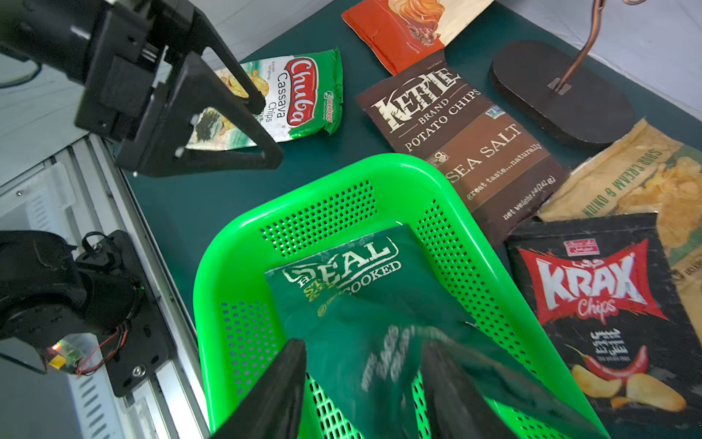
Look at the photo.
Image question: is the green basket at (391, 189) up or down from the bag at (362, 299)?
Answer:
up
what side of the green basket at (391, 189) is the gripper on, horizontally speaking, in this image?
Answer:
left
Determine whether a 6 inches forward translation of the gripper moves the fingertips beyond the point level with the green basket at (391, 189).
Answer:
no
